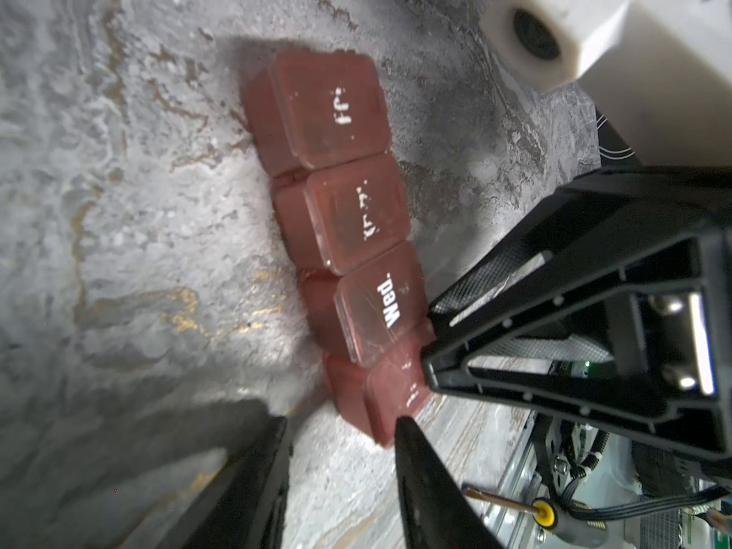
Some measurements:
Q: More than 4 centimeters between the camera and point column 261, row 156? (yes/no)
A: yes
Q: How much distance separates the camera from point column 659, row 299?
A: 8.7 centimeters.
Q: Tell me the distance from the camera to point column 96, row 421.
A: 6.7 centimeters.
Q: Which one is less deep in the scene, point column 270, row 347 or point column 471, row 53?
A: The closer one is point column 270, row 347.
Q: What is the distance between the camera and point column 300, row 526?
A: Estimated at 10.8 centimeters.
Q: Measure point column 261, row 156 to point column 96, row 421, straight line.
A: roughly 7.5 centimeters
Q: Can you tell how far point column 206, row 309 is from the camera?
A: It's about 8.3 centimeters away.
